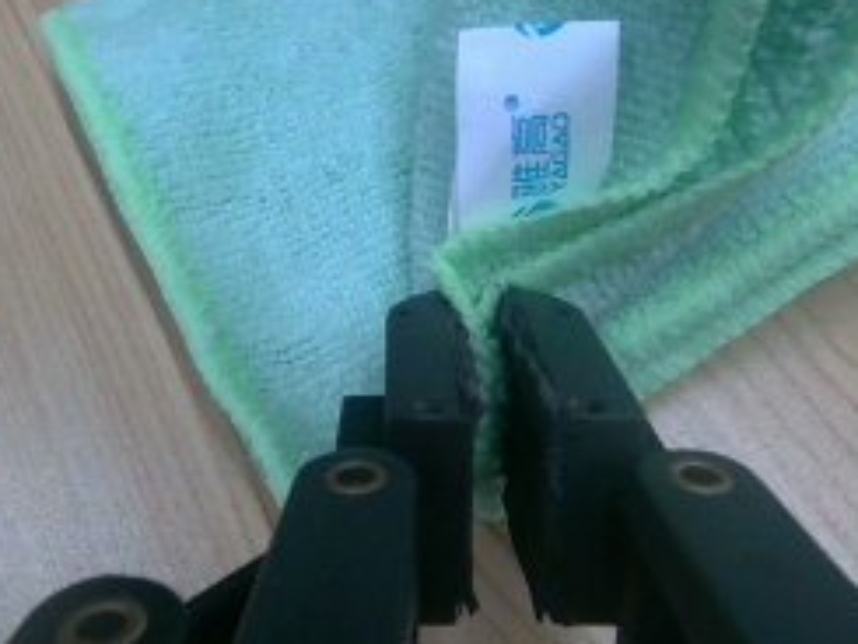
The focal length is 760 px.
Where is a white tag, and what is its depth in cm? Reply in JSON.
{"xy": [541, 71], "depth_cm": 10.1}
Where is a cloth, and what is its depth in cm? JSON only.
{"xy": [257, 61], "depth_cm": 14.4}
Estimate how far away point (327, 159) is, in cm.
12.2
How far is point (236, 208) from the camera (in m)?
0.124
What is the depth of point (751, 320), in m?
0.107
